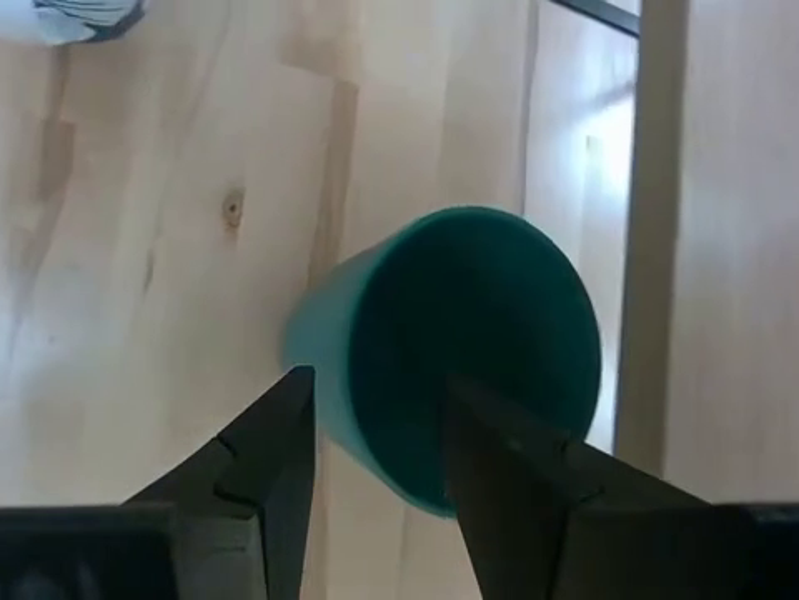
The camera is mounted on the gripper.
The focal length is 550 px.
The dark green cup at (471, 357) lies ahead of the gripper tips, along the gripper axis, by 7.5 centimetres.
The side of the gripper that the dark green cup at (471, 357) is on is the right.
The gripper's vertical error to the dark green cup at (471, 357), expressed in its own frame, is 3.0 centimetres down.
